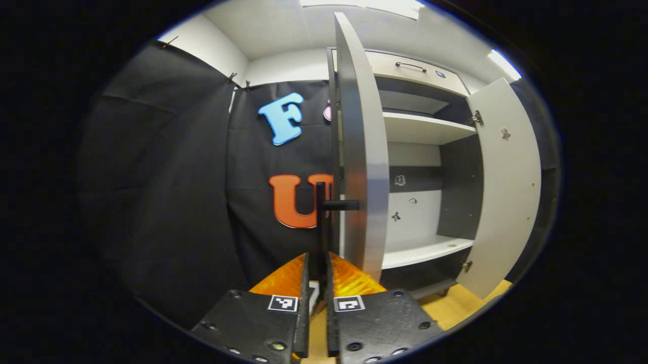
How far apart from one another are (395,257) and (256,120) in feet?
3.23

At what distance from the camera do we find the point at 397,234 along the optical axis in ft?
2.02

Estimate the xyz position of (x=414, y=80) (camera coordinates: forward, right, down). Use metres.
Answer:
(0.326, 0.278, -0.354)

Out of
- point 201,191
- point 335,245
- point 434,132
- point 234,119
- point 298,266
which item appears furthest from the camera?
point 234,119

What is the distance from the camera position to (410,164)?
60.4cm

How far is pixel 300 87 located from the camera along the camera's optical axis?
823 mm

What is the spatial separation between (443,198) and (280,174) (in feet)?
2.64

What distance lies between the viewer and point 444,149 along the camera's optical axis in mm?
557

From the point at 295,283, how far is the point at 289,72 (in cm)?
130.6

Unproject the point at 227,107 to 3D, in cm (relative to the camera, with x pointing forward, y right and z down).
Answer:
(70.7, -53.2, -49.0)

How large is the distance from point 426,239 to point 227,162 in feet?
3.51

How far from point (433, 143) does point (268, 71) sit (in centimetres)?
123.7

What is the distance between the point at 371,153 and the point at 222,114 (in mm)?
907

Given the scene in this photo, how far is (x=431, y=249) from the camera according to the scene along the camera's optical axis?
1.361 feet

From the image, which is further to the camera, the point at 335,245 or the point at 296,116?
the point at 296,116

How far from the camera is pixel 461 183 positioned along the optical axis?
0.46 metres

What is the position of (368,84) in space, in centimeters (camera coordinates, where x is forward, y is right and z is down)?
(10.9, 4.0, -9.6)

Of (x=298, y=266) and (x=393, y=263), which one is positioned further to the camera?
(x=393, y=263)

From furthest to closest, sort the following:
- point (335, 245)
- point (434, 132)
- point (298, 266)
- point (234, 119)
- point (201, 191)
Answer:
1. point (234, 119)
2. point (201, 191)
3. point (434, 132)
4. point (335, 245)
5. point (298, 266)

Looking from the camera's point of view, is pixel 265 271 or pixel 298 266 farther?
pixel 265 271

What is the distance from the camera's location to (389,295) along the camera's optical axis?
0.190 feet

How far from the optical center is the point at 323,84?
0.82m

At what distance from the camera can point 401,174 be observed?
608mm
